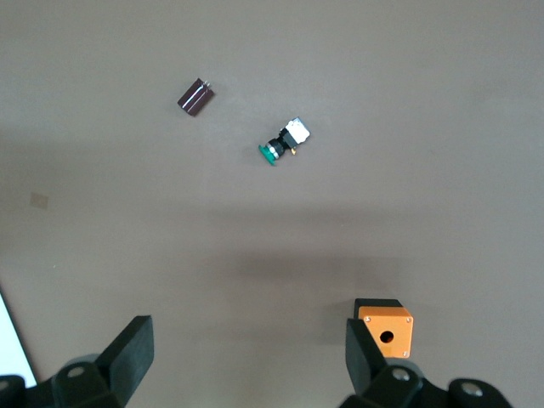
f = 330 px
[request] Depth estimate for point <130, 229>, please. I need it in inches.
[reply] 22
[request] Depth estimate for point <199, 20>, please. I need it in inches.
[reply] 20
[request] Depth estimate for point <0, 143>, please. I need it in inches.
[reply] 21
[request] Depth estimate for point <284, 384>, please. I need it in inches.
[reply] 24
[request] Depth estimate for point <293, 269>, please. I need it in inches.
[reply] 22
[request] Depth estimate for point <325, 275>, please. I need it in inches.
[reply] 22
